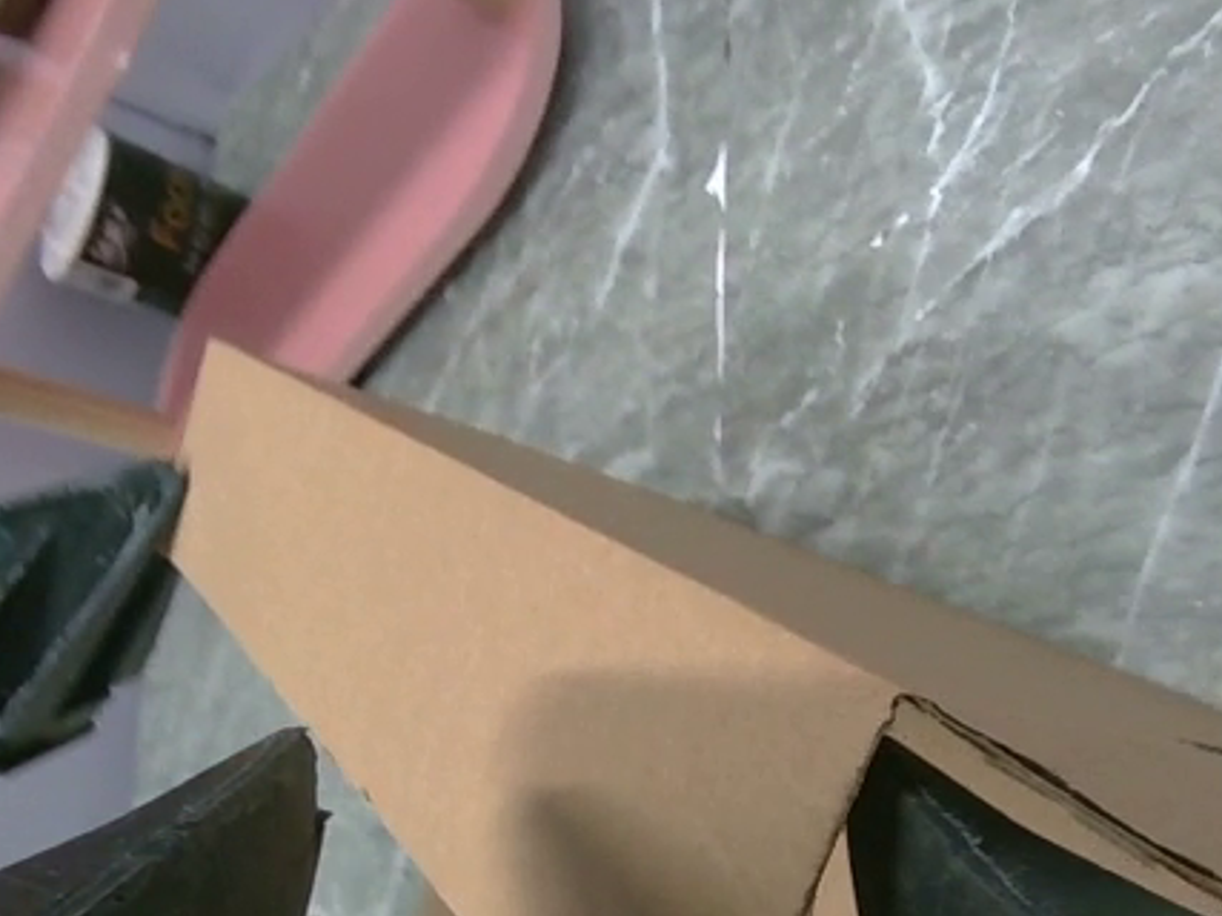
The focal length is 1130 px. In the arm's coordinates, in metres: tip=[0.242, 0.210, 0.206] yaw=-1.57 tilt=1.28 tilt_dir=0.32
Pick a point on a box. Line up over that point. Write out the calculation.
Box: pixel (611, 702)
Spot straight below the gripper: (622, 769)
Error right in the image: about -0.002 m
Error up in the image: about 0.010 m
Image right, in the arm's axes = (cos(yaw), sin(yaw)) = (cos(-1.57), sin(-1.57)) = (0.001, -1.000)
Image up, in the arm's axes = (-sin(yaw), cos(yaw)) = (1.000, 0.001)
Move = error right * image right + error up * image up = -0.002 * (0.001, -1.000) + 0.010 * (1.000, 0.001) = (0.010, 0.002) m
Target = tip + move = (0.242, 0.210) + (0.010, 0.002) = (0.252, 0.212) m
Distance to move = sqrt(0.010^2 + 0.002^2) = 0.010 m
Already lined up (within 0.02 m)? 0.010 < 0.02, so yes
